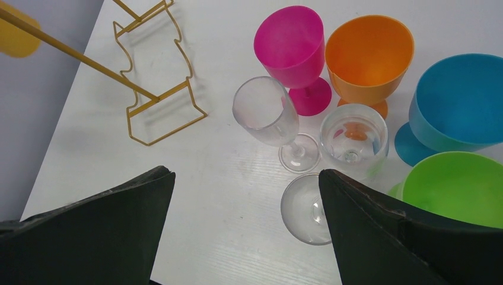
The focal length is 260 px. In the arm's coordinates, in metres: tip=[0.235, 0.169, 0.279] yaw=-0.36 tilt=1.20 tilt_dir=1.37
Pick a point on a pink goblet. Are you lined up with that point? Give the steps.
Pink goblet: pixel (289, 43)
Going straight down, the gripper lands at: (312, 202)
Offset right in the picture ≈ -0.002 m
Offset up in the picture ≈ 0.203 m
Picture right, in the arm's axes = (cos(yaw), sin(yaw)) = (cos(-0.36), sin(-0.36)) = (0.936, -0.352)
Picture up, in the arm's axes = (-sin(yaw), cos(yaw)) = (0.352, 0.936)
Move = offset right × picture right + offset up × picture up = -0.002 × (0.936, -0.352) + 0.203 × (0.352, 0.936) = (0.070, 0.191) m
New position = tip + move = (0.235, 0.169) + (0.070, 0.191) = (0.305, 0.360) m
Distance to move = √(0.070² + 0.191²) = 0.203 m
Lined up (within 0.02 m)? 0.203 ≥ 0.02, so no
